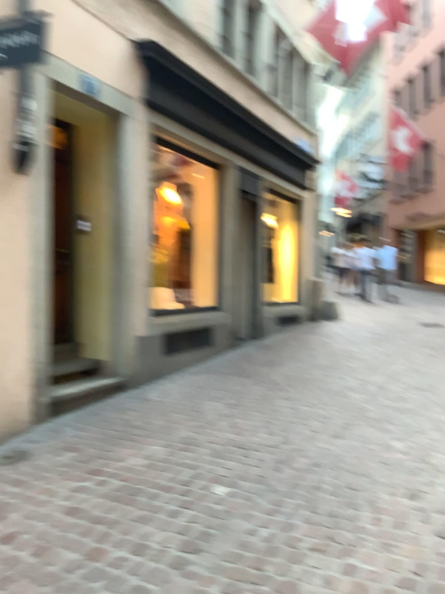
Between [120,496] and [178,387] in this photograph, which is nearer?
[120,496]

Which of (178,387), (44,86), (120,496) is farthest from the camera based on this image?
(178,387)

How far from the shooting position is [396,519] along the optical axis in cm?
234

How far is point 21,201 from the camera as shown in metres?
3.85

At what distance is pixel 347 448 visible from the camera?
3.21 meters

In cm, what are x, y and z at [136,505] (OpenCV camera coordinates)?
(-44, 111, 256)

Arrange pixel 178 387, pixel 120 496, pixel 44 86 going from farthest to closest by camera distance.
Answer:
pixel 178 387 > pixel 44 86 > pixel 120 496

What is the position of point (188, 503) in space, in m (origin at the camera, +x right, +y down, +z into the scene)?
(-0.17, 1.10, 2.57)

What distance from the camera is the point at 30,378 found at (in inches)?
156

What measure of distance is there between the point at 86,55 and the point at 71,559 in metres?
4.13

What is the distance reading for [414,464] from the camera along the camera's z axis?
294 centimetres

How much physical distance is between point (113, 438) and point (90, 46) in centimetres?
351

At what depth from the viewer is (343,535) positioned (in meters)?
2.22

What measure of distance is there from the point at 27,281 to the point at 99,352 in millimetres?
1243

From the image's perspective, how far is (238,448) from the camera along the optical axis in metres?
3.28

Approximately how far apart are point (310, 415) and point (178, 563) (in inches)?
78.8

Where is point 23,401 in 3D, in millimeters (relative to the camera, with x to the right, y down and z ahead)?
(-1555, 868, 3902)

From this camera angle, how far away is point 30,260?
397 centimetres

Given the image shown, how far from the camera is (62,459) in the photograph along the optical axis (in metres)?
3.18

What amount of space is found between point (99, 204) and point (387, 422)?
10.7ft

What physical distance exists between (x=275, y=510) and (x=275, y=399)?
1880 millimetres
